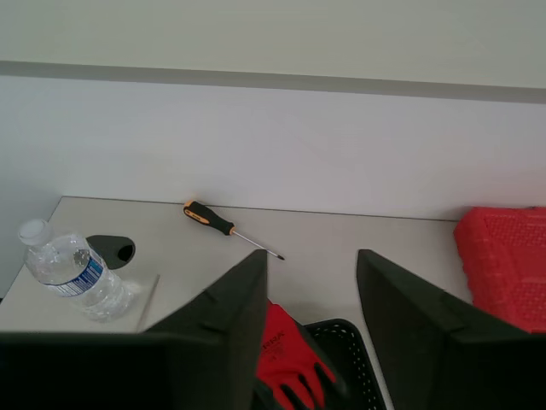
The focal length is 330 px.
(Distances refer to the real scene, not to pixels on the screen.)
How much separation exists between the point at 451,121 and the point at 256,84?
0.254 meters

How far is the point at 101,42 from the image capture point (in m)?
0.404

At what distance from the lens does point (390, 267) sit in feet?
0.289

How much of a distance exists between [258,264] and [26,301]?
1.921 ft

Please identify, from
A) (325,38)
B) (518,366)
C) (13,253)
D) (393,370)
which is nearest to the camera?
(518,366)

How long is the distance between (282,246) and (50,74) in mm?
408

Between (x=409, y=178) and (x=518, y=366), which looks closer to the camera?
(x=518, y=366)

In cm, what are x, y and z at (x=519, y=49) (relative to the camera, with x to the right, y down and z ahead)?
(27.5, -18.0, 38.0)

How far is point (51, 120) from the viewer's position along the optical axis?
0.472 m

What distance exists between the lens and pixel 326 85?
407 mm

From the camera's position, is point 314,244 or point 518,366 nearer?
point 518,366

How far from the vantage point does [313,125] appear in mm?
449

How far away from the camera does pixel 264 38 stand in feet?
1.280

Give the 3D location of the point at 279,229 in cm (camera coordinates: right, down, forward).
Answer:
(-0.4, 4.1, 59.1)

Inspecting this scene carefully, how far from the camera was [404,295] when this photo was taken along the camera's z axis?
7.1cm

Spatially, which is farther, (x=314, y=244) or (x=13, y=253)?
(x=13, y=253)

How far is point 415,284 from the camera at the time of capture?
3.02 inches

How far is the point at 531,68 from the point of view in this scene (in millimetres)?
395

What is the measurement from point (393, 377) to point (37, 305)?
595mm

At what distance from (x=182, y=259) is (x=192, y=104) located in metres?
0.257

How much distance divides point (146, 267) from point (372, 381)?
1.242 ft

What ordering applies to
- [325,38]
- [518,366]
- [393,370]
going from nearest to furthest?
1. [518,366]
2. [393,370]
3. [325,38]

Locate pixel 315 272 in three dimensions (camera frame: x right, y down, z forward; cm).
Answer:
(5.5, 10.8, 54.4)
